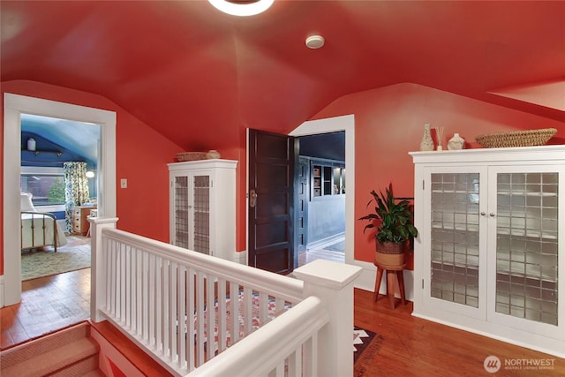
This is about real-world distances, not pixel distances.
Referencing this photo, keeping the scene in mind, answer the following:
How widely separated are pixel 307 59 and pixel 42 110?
268 centimetres

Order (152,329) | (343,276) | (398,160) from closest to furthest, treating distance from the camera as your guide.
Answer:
1. (343,276)
2. (152,329)
3. (398,160)

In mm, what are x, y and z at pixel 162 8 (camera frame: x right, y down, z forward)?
(-788, -1186, 1800)

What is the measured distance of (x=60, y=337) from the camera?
2.16m

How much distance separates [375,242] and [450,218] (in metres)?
0.77

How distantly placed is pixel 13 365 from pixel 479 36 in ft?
12.4

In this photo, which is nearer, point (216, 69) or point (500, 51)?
point (500, 51)

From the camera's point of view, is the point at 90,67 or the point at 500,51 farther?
the point at 90,67

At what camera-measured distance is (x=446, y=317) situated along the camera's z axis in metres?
2.33

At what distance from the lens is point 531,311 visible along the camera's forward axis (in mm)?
2025

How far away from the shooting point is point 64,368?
2.07m

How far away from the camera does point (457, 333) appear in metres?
2.20

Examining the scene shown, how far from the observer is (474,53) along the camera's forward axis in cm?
183

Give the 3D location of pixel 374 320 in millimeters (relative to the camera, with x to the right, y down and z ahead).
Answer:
(812, 1165, 2404)

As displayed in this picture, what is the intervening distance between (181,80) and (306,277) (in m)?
2.43

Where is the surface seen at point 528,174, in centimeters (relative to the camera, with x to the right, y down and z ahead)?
(183, -10, 203)

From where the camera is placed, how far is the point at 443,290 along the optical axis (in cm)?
237

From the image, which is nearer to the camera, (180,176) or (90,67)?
(90,67)

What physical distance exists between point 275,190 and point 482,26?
249 centimetres

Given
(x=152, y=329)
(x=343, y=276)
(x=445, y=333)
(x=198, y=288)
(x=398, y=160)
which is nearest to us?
(x=343, y=276)

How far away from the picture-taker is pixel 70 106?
9.66ft

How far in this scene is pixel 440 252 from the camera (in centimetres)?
241

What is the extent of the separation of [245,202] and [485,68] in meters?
2.57
